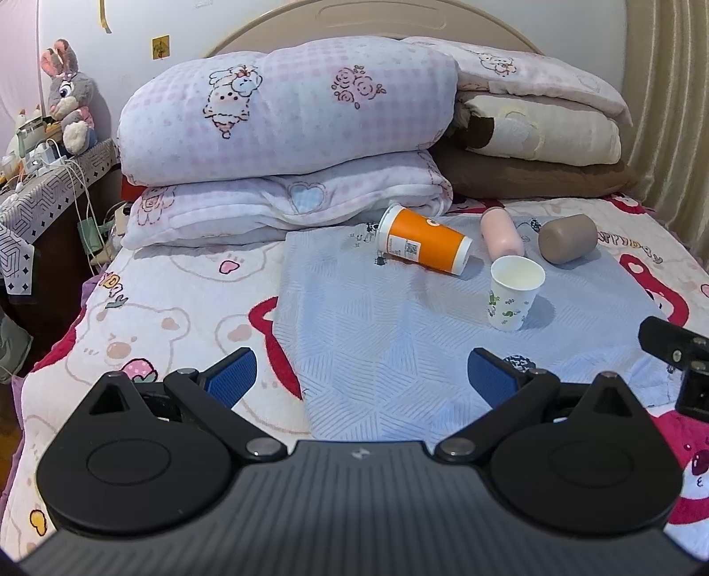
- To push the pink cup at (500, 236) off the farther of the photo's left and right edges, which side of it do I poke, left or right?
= right
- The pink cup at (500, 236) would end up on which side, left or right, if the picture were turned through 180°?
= left
